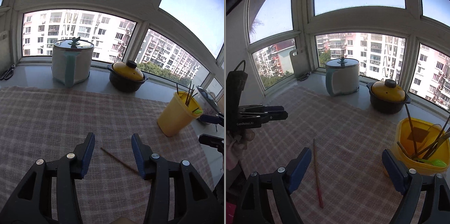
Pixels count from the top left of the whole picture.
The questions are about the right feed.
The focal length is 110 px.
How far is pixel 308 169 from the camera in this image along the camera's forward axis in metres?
0.27

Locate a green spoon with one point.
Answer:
[434, 162]

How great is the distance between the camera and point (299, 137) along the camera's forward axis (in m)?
0.36

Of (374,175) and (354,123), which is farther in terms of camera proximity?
(354,123)

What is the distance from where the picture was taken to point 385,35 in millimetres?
393

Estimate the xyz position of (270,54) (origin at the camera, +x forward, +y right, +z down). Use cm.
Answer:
(56.2, -48.5, -41.3)

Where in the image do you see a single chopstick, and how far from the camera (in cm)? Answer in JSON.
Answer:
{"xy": [316, 172], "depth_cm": 25.8}

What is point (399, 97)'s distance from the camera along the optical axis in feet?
1.15

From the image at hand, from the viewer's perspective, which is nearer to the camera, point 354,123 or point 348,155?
point 348,155

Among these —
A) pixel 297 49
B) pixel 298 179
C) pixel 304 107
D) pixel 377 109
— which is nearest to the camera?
pixel 298 179

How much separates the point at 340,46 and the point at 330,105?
42.1 cm

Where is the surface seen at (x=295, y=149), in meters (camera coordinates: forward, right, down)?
(0.322, -0.144, 0.122)

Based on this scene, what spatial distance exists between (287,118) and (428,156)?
1.722ft

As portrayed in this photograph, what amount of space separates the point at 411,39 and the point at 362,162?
51.9 centimetres

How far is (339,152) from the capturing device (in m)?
0.30

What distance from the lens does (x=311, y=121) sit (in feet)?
1.35

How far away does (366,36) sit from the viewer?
458 mm

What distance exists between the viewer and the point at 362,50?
1.739ft

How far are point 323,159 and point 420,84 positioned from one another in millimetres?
568

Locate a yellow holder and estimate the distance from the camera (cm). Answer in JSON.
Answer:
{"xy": [422, 165], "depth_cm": 11.6}
